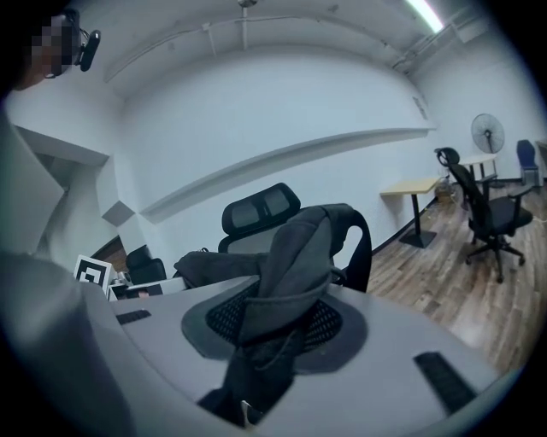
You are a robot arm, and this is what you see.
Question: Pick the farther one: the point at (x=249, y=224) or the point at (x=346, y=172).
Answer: point at (x=346, y=172)

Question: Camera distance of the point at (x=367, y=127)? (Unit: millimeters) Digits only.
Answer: 1071

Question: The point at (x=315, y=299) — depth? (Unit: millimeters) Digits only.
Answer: 72

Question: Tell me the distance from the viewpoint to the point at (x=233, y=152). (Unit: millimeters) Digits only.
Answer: 957

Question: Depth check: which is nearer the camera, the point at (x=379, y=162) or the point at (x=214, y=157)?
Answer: point at (x=214, y=157)

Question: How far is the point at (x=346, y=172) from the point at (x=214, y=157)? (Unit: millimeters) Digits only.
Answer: 1255

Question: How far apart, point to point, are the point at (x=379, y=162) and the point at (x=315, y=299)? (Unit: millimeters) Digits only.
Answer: 1844

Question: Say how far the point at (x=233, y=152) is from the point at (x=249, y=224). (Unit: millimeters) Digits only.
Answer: 713

